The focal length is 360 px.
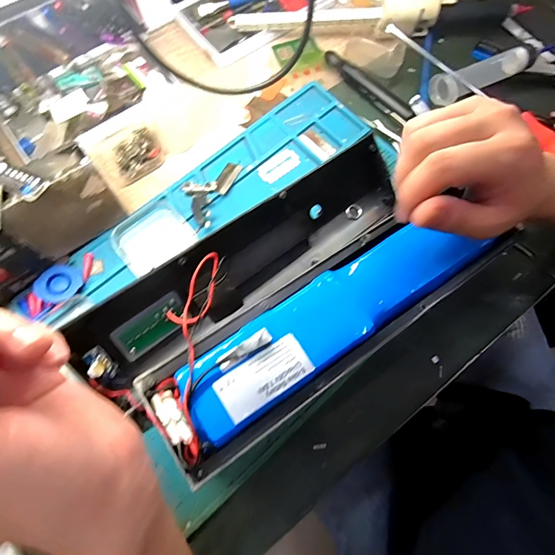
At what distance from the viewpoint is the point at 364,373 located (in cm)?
31.1

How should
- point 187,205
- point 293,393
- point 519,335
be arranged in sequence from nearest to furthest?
point 293,393, point 187,205, point 519,335

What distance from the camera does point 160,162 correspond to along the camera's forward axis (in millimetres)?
378

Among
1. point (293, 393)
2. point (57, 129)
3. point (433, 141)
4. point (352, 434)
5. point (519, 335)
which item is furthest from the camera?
point (519, 335)

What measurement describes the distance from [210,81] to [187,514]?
421 millimetres

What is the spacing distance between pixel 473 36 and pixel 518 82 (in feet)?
0.25

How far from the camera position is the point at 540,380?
55.7 centimetres

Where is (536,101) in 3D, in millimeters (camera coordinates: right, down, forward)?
(282, -192, 395)

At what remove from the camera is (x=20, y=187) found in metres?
0.26

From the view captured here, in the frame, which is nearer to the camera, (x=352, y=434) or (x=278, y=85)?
(x=352, y=434)

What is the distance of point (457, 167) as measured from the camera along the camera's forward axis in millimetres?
202

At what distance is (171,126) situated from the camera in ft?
1.25

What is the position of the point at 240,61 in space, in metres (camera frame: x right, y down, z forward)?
(-0.042, -0.248, 0.415)

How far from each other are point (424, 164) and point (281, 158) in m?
0.19

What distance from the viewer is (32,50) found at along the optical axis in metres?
0.40

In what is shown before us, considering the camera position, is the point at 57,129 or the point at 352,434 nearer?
the point at 352,434

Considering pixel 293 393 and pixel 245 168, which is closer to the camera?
pixel 293 393

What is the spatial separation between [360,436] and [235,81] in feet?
1.26

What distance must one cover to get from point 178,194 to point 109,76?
0.18 metres

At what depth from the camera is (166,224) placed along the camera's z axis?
33.7 cm

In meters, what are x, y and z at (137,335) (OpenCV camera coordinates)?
(-0.110, 0.046, 0.285)

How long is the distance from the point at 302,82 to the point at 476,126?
25.8 cm

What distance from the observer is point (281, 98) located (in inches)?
15.82
